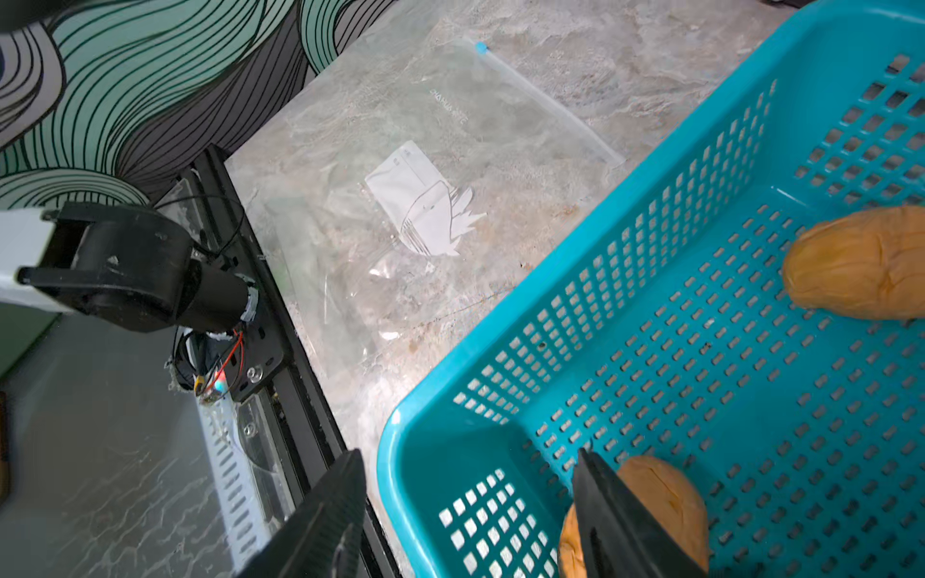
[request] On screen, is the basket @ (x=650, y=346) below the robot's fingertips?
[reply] no
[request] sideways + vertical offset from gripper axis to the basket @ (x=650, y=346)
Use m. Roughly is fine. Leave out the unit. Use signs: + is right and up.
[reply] (0.13, -0.06)
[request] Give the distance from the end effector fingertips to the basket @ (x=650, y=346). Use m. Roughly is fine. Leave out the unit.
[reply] 0.20
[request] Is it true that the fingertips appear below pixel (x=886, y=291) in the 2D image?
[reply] yes
